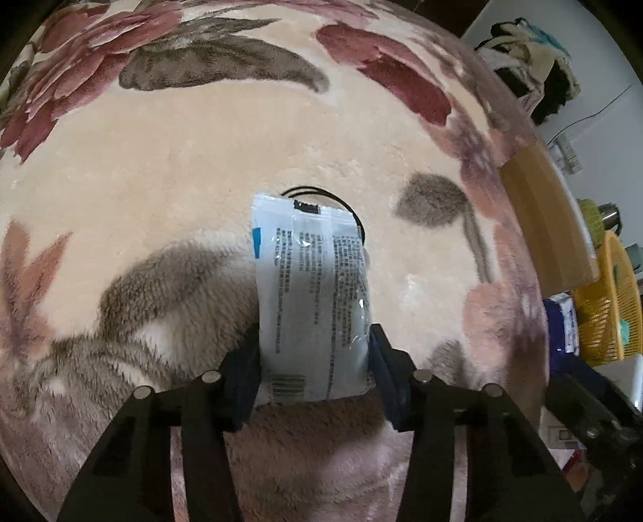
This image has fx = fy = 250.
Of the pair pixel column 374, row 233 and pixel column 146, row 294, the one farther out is pixel column 374, row 233.
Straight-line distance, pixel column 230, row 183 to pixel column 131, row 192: 2.9 inches.
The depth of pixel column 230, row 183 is 5.3 inches.
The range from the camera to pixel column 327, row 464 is 4.5 inches.
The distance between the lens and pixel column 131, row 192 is 4.9 inches.
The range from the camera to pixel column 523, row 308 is 6.7 inches.
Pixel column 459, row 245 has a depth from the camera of 6.7 inches.
